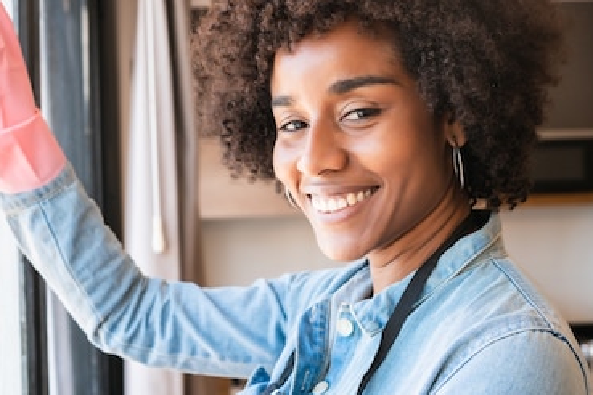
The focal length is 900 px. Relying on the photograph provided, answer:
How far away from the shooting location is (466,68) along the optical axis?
955 millimetres

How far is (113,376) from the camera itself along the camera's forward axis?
2.38m

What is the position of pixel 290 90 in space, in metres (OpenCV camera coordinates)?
(-0.01, -0.12, 0.98)

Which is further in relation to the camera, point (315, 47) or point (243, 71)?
point (243, 71)

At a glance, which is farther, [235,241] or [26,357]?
[235,241]

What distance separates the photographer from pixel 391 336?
0.95m

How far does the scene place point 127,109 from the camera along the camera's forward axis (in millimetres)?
2534

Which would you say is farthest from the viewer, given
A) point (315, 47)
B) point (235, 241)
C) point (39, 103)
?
point (235, 241)

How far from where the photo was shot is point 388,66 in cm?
96

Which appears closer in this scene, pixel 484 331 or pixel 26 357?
pixel 484 331

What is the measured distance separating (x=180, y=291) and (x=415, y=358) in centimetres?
41

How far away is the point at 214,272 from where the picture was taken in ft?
15.3

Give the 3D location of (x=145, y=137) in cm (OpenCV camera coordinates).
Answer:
(-36, -15, 216)

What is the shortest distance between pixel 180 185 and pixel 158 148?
0.42 ft

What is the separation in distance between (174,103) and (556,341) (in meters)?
1.52

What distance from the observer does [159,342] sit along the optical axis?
1.19 meters

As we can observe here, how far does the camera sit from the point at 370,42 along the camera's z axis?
37.7 inches

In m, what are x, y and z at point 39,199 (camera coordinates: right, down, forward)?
(-0.31, 0.00, 1.07)

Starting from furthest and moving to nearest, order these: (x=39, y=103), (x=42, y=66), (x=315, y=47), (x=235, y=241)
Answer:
1. (x=235, y=241)
2. (x=42, y=66)
3. (x=39, y=103)
4. (x=315, y=47)

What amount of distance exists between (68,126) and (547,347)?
1.46m

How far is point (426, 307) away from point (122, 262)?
16.6 inches

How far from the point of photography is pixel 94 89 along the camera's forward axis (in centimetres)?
241

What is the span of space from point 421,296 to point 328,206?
14cm
